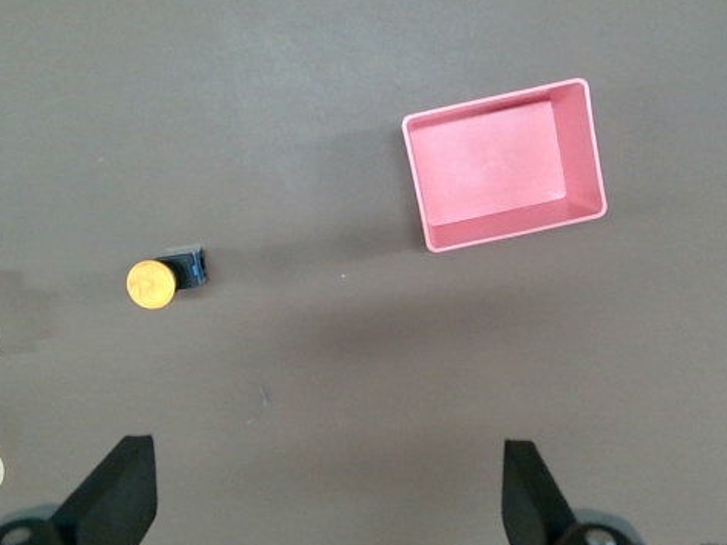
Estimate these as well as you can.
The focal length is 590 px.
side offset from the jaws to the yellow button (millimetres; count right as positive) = -160
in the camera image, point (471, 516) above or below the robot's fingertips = below
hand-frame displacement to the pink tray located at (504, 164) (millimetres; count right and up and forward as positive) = [129, 84, 371]
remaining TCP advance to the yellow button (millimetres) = 297
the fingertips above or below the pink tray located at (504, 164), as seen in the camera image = below
